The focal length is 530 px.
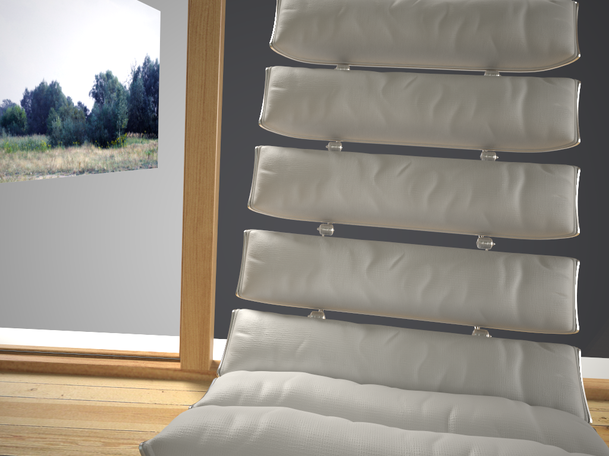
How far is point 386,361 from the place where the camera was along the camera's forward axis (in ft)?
2.65

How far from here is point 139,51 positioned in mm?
25245

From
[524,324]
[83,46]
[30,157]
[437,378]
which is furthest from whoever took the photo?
[83,46]

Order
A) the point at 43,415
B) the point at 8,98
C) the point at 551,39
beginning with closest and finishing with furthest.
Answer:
1. the point at 551,39
2. the point at 43,415
3. the point at 8,98

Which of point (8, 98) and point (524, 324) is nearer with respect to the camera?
point (524, 324)

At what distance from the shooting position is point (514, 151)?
96 centimetres

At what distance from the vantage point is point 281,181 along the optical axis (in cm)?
92

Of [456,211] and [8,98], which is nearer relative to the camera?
[456,211]

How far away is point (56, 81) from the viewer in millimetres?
19953

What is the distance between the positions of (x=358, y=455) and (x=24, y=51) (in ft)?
69.2

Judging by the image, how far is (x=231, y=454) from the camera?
56 cm

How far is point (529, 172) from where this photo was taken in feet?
2.88

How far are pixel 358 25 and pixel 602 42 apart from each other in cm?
78

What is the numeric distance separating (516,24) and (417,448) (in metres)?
0.74

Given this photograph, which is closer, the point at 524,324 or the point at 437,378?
the point at 437,378

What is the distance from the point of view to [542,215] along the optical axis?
862mm

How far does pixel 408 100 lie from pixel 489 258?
30cm

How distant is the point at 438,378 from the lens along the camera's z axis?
79 cm

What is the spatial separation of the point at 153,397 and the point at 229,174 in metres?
0.61

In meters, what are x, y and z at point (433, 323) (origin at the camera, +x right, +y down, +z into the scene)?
(0.36, 0.31, 1.47)

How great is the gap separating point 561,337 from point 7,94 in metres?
20.0

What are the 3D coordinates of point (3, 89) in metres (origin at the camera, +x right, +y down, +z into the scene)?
(-10.04, -4.10, 17.56)

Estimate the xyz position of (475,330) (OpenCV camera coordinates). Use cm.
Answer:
(29, 20, 89)
